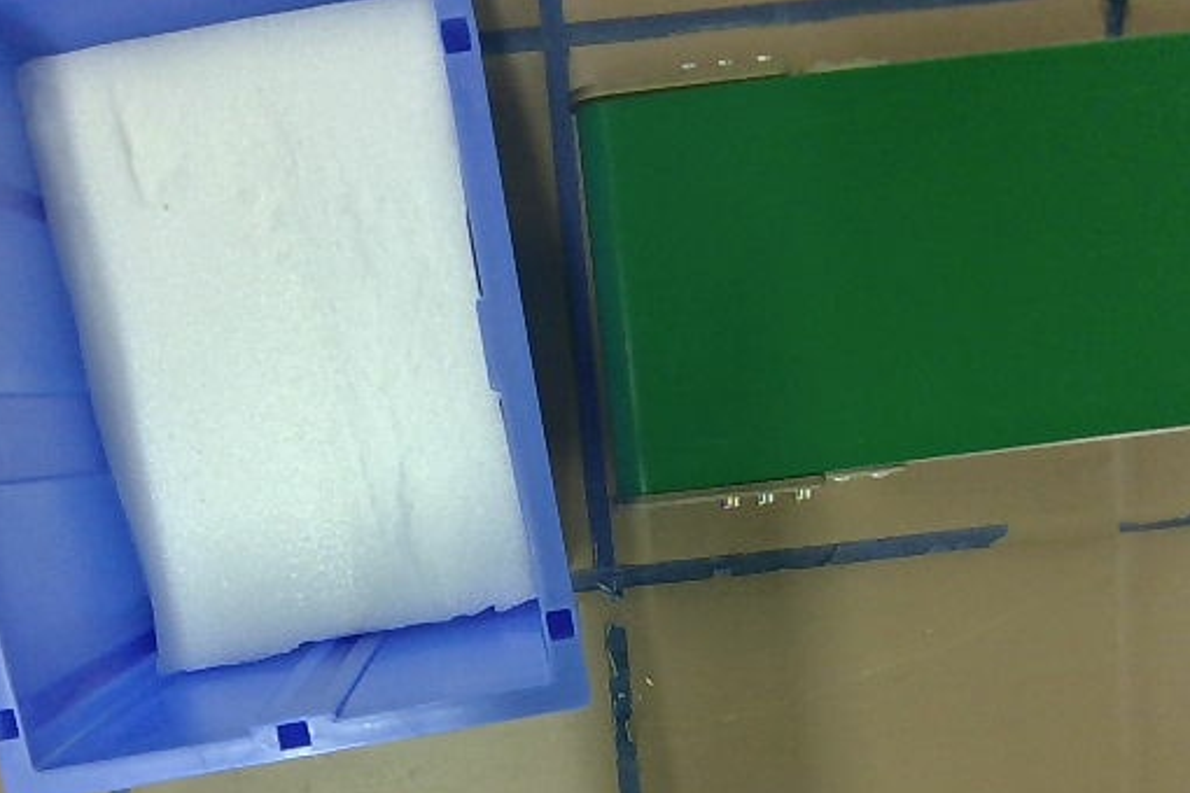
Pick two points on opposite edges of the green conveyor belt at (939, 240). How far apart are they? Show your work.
Real span ~ 14.5 cm
Edges: (920, 63), (963, 450)
Span in pixels = sqrt((963 - 920)**2 + (450 - 63)**2) = 389 px
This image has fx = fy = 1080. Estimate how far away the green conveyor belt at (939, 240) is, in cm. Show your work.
Depth = focal length * real span / span in pixels = 1080 * 14.5 / 389 = 40.3 cm
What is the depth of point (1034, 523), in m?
0.50
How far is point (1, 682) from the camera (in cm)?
36.1
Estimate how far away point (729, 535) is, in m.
0.50
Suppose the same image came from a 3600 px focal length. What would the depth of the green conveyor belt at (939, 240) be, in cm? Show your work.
Depth = focal length * real span / span in pixels = 3600 * 14.5 / 389 = 134.2 cm
